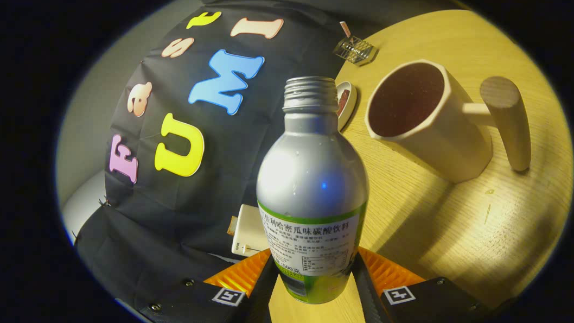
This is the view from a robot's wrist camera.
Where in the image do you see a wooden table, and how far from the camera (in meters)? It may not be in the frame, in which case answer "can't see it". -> <451, 227>, 0.108m
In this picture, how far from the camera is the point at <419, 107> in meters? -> Roughly 0.139m.
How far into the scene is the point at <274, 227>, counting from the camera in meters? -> Roughly 0.087m.
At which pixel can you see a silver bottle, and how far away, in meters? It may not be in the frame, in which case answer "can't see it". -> <313, 178>, 0.075m
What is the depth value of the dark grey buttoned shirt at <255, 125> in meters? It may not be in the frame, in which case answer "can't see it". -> can't see it
